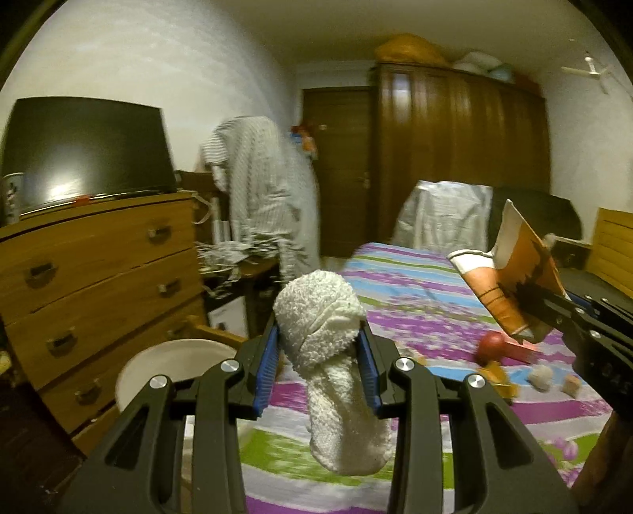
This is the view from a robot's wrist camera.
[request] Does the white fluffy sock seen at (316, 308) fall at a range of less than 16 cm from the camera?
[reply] yes
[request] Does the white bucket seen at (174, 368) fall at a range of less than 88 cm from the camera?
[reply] yes
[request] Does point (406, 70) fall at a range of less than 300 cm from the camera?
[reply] yes
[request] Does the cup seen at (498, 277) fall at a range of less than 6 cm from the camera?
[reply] no
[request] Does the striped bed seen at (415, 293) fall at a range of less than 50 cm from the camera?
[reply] no
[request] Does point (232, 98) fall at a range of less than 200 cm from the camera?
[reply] yes
